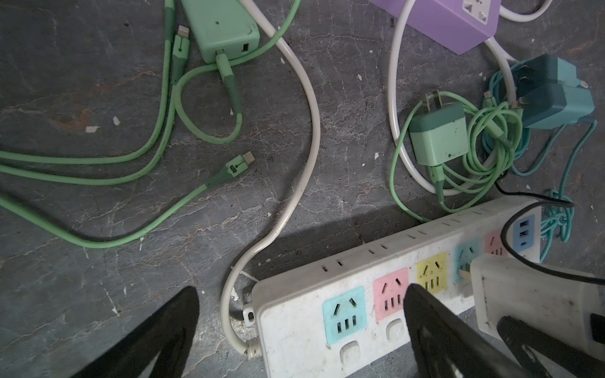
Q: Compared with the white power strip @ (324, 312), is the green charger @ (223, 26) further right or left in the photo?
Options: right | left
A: left
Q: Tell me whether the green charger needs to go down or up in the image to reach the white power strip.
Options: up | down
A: down
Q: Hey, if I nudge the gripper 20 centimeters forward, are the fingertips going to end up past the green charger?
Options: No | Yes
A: Yes
